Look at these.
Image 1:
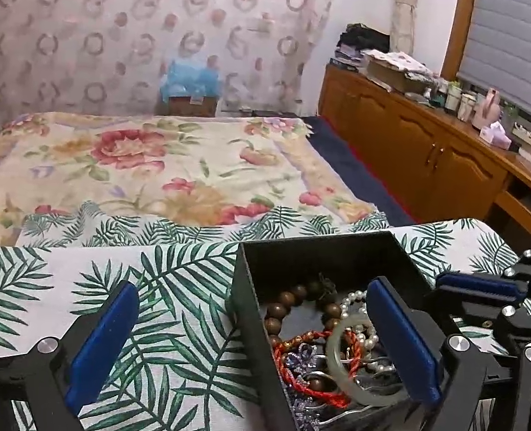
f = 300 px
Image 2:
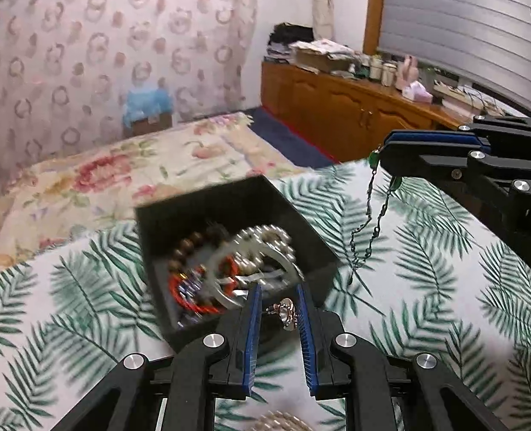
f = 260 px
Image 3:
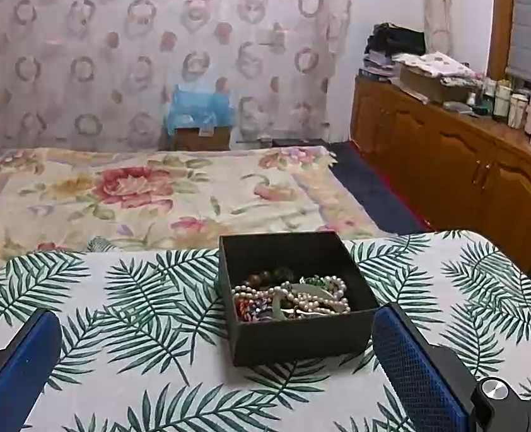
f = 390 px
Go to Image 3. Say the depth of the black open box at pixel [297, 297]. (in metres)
0.366 m

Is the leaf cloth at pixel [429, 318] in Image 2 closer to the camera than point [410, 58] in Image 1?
Yes

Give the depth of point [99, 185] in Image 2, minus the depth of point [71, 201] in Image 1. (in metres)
0.186 m

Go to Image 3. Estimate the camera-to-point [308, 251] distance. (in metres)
0.420 m

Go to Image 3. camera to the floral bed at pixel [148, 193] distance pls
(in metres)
1.182 m

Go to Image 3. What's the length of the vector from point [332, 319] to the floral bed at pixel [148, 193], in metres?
0.981 m

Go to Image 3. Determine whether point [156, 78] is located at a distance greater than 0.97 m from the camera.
Yes

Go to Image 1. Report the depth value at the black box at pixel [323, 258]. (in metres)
0.221 m

